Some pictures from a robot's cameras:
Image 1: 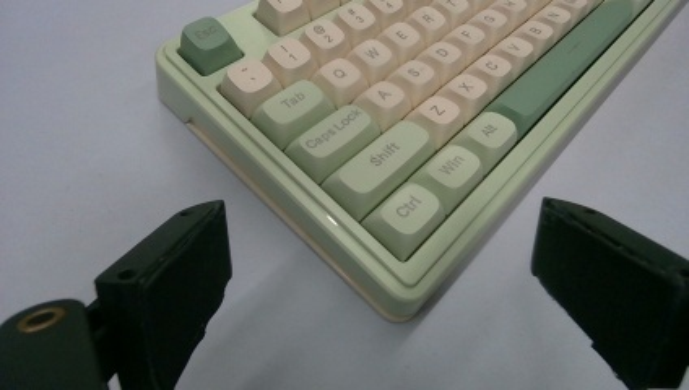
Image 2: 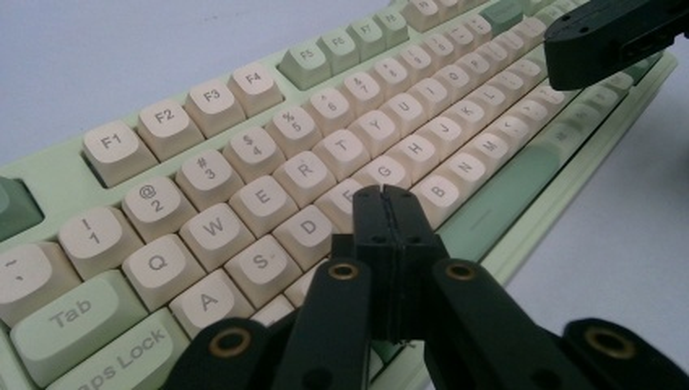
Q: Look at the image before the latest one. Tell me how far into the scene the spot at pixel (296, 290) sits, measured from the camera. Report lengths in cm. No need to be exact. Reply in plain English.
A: The depth of the spot at pixel (296, 290) is 12 centimeters.
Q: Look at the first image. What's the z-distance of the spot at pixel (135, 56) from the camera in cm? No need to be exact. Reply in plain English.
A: The spot at pixel (135, 56) sits 19 centimeters from the camera.
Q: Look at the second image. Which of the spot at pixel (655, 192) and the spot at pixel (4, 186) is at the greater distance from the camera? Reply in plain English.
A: Between the spot at pixel (655, 192) and the spot at pixel (4, 186), the one lying at greater depth is the spot at pixel (655, 192).
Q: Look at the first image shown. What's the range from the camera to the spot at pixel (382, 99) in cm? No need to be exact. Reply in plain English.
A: Relative to the camera, the spot at pixel (382, 99) sits at a depth of 13 centimeters.
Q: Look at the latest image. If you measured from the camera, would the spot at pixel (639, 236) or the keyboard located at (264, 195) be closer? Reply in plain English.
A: Comparing the spot at pixel (639, 236) and the keyboard located at (264, 195), the smaller distance from the camera belongs to the keyboard located at (264, 195).
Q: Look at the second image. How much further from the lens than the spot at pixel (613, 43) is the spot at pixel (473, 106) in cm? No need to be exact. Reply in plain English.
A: The spot at pixel (473, 106) sits deeper in the scene than the spot at pixel (613, 43), by 4 centimeters.
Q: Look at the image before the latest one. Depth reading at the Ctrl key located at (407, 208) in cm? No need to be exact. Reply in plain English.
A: Relative to the camera, the Ctrl key located at (407, 208) sits at a depth of 11 centimeters.
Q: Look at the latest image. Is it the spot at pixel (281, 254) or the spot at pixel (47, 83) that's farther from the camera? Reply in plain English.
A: Comparing the spot at pixel (281, 254) with the spot at pixel (47, 83), the object at greater depth is the spot at pixel (47, 83).
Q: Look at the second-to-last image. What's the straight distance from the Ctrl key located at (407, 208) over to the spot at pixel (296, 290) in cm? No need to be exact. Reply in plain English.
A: A straight line from the Ctrl key located at (407, 208) to the spot at pixel (296, 290) would be 5 centimeters long.
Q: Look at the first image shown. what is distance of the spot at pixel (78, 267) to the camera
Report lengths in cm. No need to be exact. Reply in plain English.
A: The z-distance from the camera to the spot at pixel (78, 267) is 12 centimeters.
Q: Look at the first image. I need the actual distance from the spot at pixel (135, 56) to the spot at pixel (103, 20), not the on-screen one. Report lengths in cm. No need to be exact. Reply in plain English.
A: Straight-line distance, the spot at pixel (135, 56) to the spot at pixel (103, 20): 4 centimeters.
